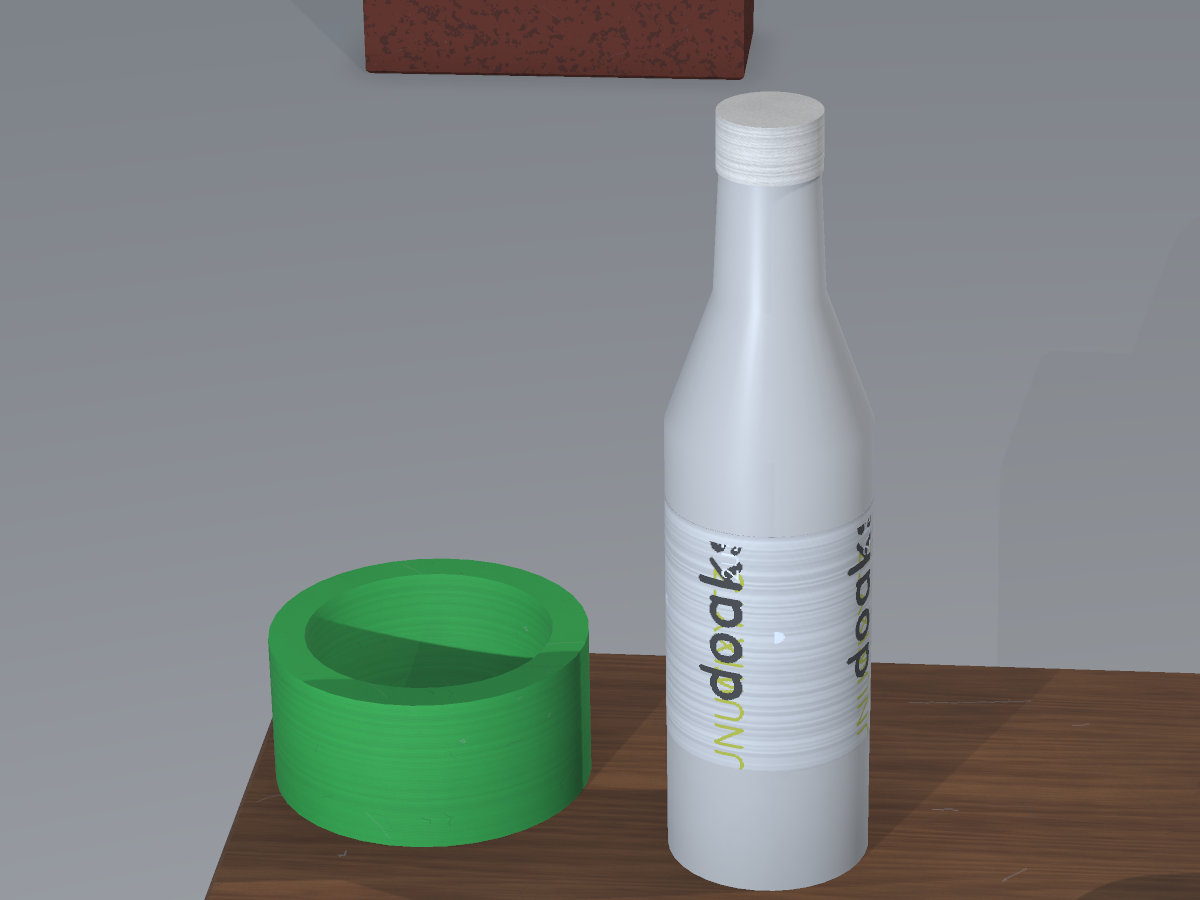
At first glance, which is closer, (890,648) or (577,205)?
(890,648)

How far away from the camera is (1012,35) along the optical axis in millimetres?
3995

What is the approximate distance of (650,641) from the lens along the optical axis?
9.063 ft

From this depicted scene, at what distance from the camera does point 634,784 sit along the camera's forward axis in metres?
1.18

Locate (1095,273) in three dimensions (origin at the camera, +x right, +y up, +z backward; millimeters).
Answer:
(439, 156, -3391)

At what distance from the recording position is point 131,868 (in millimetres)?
2484

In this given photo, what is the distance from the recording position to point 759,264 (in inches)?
41.51

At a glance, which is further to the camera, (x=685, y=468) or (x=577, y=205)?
(x=577, y=205)

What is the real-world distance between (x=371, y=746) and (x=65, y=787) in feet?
4.87

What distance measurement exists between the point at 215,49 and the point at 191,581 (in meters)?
1.25

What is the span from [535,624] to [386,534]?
1744 millimetres

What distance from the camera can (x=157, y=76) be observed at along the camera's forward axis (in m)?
3.92

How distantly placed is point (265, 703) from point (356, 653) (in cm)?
149.2

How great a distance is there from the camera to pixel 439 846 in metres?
1.15

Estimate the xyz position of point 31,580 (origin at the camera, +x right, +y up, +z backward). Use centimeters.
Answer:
(-42.6, -9.8, -286.8)

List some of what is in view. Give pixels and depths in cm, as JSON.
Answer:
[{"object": "bottle", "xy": [768, 533], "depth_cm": 107.2}]

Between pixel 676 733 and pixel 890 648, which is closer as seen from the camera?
pixel 676 733

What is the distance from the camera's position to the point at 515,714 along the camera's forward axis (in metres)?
1.14
